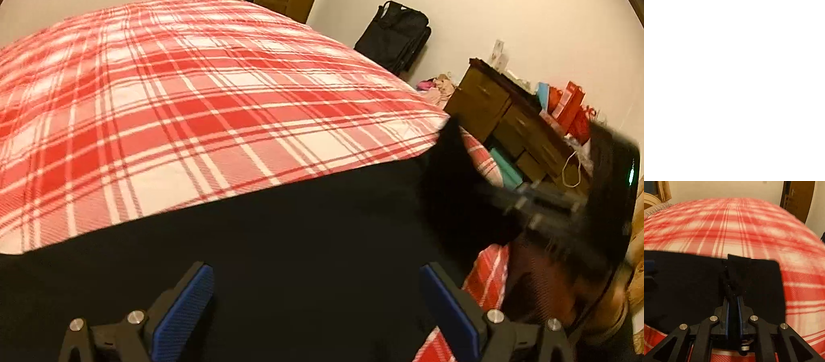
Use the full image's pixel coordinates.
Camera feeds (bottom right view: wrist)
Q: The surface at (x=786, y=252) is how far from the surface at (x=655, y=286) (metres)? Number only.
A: 0.326
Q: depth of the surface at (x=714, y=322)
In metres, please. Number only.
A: 0.071
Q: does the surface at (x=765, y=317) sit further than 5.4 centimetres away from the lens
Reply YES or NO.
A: YES
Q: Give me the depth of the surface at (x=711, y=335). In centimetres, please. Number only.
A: 6.2
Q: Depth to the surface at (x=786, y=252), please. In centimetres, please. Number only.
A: 24.2
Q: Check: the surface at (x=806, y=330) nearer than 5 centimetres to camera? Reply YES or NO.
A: NO
